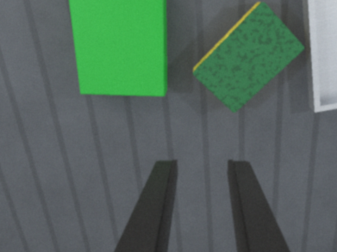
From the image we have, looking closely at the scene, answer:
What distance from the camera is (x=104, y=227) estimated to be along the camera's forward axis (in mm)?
392

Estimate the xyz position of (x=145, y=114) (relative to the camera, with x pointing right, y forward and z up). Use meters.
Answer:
(-0.024, 0.325, 0.013)

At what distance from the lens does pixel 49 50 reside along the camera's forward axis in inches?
12.17

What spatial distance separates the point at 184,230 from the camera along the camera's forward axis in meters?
0.382

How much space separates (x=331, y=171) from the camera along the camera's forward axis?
1.080 ft

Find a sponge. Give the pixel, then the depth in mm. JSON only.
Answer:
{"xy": [247, 57], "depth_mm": 266}

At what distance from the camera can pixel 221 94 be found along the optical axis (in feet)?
0.928

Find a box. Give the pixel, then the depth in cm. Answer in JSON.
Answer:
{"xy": [120, 41], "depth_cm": 27.2}

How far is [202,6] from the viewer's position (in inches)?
10.86

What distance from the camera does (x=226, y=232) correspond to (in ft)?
1.239

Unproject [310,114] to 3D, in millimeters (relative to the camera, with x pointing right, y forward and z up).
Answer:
(153, 305, 12)

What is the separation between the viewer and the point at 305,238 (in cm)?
37.0
